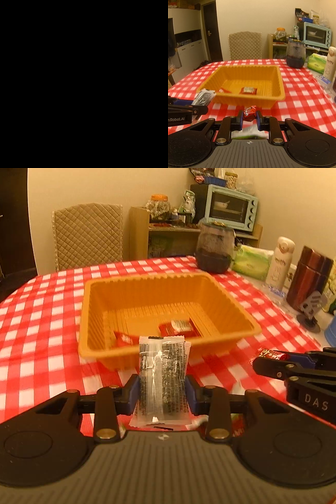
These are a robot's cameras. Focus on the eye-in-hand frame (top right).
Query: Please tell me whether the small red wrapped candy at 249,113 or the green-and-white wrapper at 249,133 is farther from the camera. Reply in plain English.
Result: In terms of distance to the camera, between the small red wrapped candy at 249,113 and the green-and-white wrapper at 249,133 the larger belongs to the green-and-white wrapper.
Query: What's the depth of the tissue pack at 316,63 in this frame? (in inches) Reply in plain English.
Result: Relative to the camera, the tissue pack at 316,63 sits at a depth of 19.6 inches.
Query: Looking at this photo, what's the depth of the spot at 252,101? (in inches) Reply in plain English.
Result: The spot at 252,101 has a depth from the camera of 10.8 inches.
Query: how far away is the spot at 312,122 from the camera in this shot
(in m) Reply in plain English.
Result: The z-distance from the camera to the spot at 312,122 is 0.226 meters.
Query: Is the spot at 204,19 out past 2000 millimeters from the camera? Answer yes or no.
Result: yes
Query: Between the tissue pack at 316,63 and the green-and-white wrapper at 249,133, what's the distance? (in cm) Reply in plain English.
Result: Measured point to point, the tissue pack at 316,63 and the green-and-white wrapper at 249,133 are 56.3 centimeters apart.
